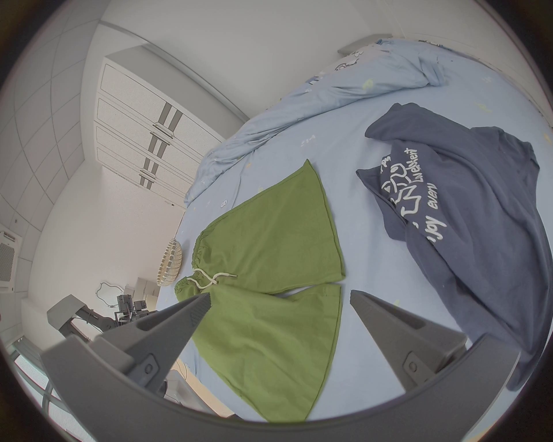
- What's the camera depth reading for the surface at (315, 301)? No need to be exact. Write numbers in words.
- one hundred eighty-eight millimetres
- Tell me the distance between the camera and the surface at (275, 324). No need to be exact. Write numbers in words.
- two hundred one millimetres
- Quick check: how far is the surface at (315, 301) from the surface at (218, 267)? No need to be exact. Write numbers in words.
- two hundred ninety-seven millimetres
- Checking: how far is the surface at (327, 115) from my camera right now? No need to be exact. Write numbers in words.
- three hundred ninety-four millimetres
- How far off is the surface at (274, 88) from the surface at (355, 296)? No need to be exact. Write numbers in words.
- one thousand seven hundred forty-nine millimetres
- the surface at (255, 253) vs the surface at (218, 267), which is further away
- the surface at (218, 267)
